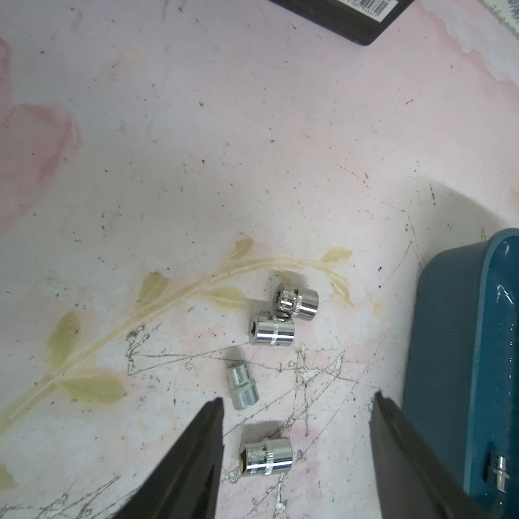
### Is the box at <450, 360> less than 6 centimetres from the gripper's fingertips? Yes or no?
no

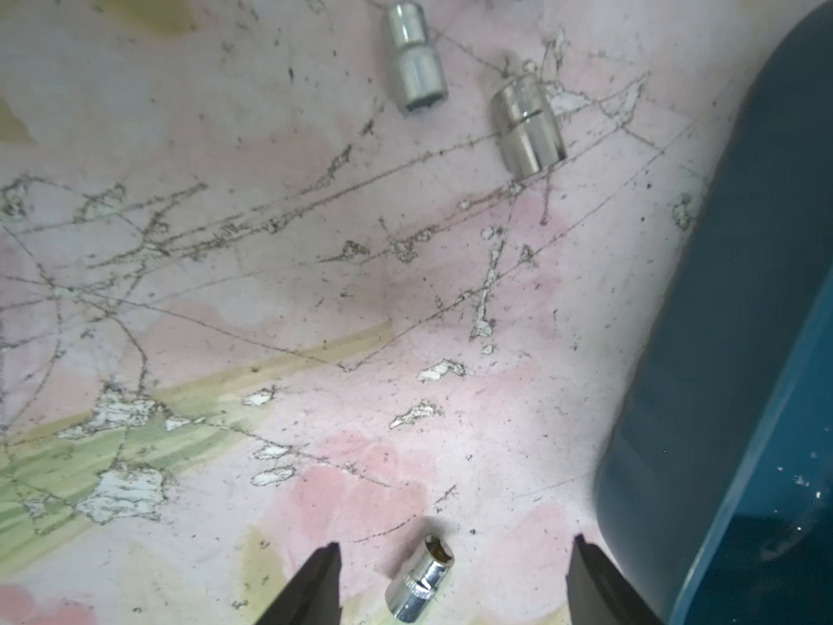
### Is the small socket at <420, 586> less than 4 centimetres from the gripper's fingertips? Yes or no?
no

